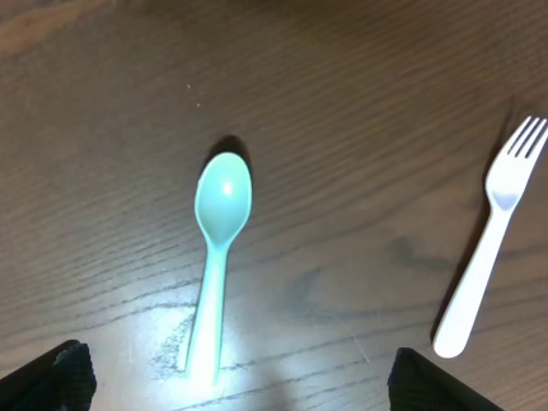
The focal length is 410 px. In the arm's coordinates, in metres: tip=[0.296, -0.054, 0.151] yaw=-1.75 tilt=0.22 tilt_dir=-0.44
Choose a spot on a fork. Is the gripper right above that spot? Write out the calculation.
Fork: pixel (511, 169)
Going straight down, the gripper lands at: (222, 230)
Gap right in the picture ≈ 0.172 m
Gap up in the picture ≈ 0.036 m
Picture right, in the arm's axes = (cos(yaw), sin(yaw)) = (cos(-1.75), sin(-1.75)) = (-0.178, -0.984)
Picture up, in the arm's axes = (-sin(yaw), cos(yaw)) = (0.984, -0.178)
Move = gap right * picture right + gap up * picture up = 0.172 * (-0.178, -0.984) + 0.036 * (0.984, -0.178) = (0.005, -0.176) m
Goal = tip + move = (0.296, -0.054) + (0.005, -0.176) = (0.301, -0.230) m
Distance to move = sqrt(0.005^2 + (-0.176)^2) = 0.176 m
Lined up (within 0.02 m)? 0.176 >= 0.02, so no
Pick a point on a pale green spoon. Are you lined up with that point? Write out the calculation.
Pale green spoon: pixel (223, 199)
Going straight down, the gripper lands at: (222, 230)
Gap right in the picture ≈ 0.001 m
Gap up in the picture ≈ 0.018 m
Picture right, in the arm's axes = (cos(yaw), sin(yaw)) = (cos(-1.75), sin(-1.75)) = (-0.178, -0.984)
Picture up, in the arm's axes = (-sin(yaw), cos(yaw)) = (0.984, -0.178)
Move = gap right * picture right + gap up * picture up = 0.001 * (-0.178, -0.984) + 0.018 * (0.984, -0.178) = (0.018, -0.004) m
Goal = tip + move = (0.296, -0.054) + (0.018, -0.004) = (0.314, -0.058) m
Distance to move = sqrt(0.018^2 + (-0.004)^2) = 0.018 m
Lined up (within 0.02 m)? 0.018 < 0.02, so yes
